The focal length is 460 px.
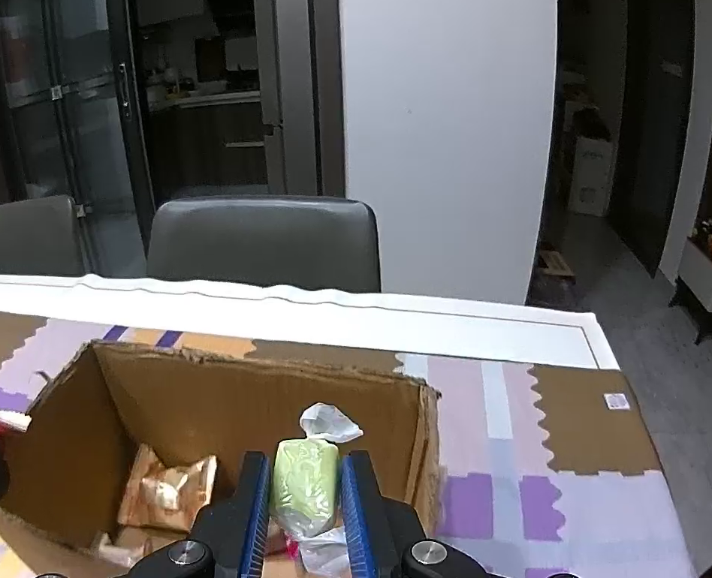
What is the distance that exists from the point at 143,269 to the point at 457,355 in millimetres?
1572

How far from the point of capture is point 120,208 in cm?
163.2

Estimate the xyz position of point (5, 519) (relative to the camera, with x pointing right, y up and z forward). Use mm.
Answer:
(-164, -105, 152)

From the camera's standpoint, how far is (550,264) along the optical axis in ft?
6.08

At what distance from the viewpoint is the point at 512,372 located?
0.50 meters

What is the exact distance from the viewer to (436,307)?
0.62m

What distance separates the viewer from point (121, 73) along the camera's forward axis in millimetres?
1318

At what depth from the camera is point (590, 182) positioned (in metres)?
3.05

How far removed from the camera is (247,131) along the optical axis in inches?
125.86

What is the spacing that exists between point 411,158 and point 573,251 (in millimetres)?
1757

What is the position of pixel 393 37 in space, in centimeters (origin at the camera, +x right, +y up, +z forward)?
(11.7, 68.0, 112.3)

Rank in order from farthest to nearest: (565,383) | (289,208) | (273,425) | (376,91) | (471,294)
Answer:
(471,294)
(376,91)
(289,208)
(565,383)
(273,425)

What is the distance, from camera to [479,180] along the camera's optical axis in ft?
4.22

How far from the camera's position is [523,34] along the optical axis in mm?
1061

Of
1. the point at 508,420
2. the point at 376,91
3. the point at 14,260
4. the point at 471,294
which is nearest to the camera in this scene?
the point at 508,420

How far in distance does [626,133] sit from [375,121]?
8.228 ft

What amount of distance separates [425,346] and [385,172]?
87.6 centimetres

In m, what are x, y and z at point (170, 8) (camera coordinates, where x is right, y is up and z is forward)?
(-1.349, 2.242, 2.932)

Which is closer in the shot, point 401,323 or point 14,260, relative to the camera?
point 401,323

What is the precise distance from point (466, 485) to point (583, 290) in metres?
2.11

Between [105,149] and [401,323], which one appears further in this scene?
[105,149]

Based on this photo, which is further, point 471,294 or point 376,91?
point 471,294

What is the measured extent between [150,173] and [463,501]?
1543 mm
